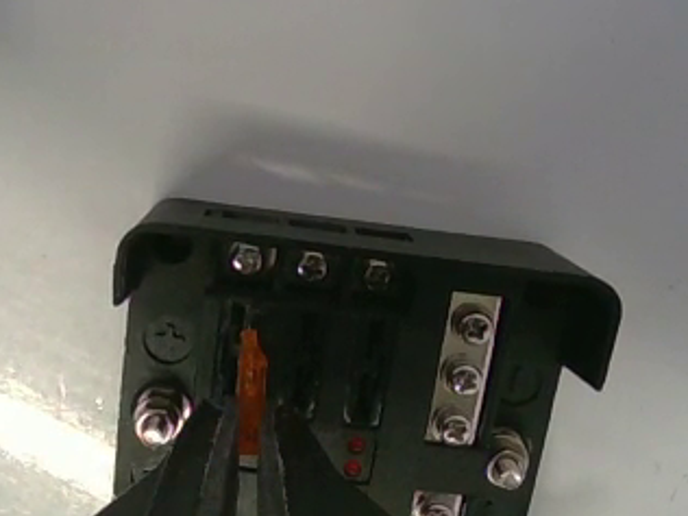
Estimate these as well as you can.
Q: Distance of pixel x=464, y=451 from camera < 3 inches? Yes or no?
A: no
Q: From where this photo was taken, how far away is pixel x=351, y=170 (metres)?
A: The depth is 0.177 metres.
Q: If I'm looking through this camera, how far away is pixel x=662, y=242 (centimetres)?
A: 18.5 centimetres.
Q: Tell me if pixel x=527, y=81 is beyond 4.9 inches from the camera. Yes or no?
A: yes
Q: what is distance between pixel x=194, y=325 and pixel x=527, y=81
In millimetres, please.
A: Estimated: 81 millimetres.
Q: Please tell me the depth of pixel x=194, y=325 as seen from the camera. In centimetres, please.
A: Approximately 15.9 centimetres.
